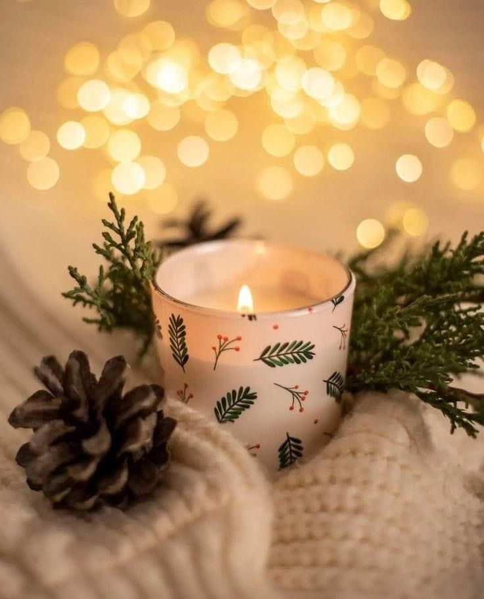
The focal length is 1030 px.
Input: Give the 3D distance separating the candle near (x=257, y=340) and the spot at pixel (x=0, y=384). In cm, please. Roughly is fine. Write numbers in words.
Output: fourteen centimetres
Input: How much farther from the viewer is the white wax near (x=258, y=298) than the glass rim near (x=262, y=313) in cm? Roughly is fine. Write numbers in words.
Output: eight centimetres
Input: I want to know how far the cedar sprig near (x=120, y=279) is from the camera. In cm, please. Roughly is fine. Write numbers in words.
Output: forty-six centimetres
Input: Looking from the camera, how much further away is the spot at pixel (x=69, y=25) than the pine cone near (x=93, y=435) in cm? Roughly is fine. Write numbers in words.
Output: twenty-one centimetres
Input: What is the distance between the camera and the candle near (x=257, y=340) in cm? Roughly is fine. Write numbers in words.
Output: thirty-nine centimetres
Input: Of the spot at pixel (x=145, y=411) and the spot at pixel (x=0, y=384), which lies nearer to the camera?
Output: the spot at pixel (x=145, y=411)
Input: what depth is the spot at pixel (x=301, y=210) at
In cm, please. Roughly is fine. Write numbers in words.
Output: sixty-one centimetres
